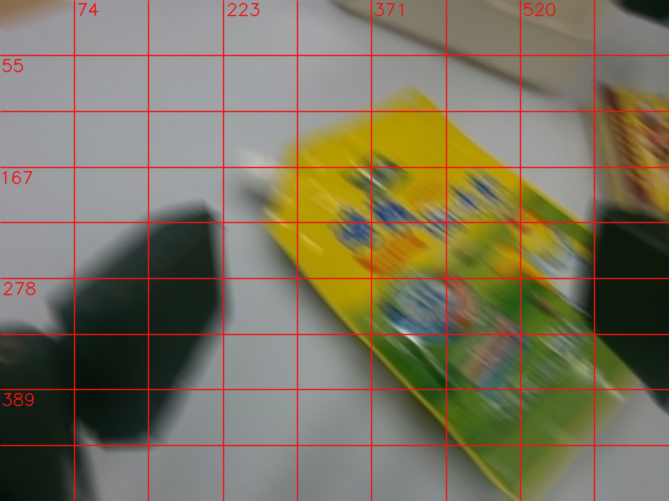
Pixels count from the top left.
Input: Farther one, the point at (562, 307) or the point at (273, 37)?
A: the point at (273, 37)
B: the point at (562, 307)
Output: A
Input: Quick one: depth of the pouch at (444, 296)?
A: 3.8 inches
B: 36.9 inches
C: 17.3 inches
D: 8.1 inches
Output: D
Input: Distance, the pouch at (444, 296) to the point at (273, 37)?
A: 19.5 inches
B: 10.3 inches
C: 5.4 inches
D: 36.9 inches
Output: B
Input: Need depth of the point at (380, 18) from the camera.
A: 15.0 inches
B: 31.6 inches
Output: A
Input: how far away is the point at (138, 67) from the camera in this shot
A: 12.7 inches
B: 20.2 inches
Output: A
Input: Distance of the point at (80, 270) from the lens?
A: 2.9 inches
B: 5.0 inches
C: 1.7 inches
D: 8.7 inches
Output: D
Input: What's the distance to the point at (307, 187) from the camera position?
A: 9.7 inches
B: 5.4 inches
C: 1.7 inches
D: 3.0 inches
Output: A
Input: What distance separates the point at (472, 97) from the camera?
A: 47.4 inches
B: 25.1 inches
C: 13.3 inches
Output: C
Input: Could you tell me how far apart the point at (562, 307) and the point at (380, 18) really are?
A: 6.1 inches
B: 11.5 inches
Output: B
